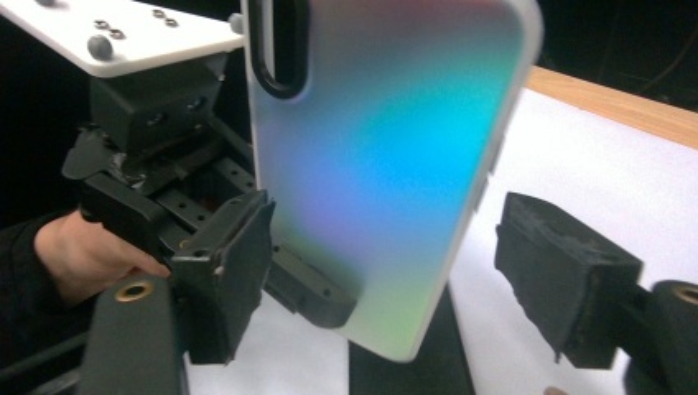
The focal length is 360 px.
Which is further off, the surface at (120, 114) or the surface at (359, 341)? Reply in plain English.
Between the surface at (359, 341) and the surface at (120, 114), the one that lies farther from the camera is the surface at (359, 341).
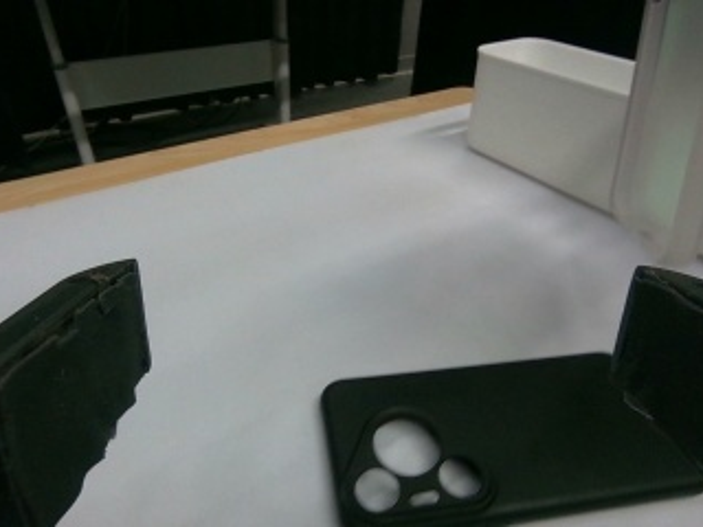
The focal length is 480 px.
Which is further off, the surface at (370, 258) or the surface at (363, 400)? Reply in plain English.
Between the surface at (363, 400) and the surface at (370, 258), the one that lies farther from the camera is the surface at (370, 258).
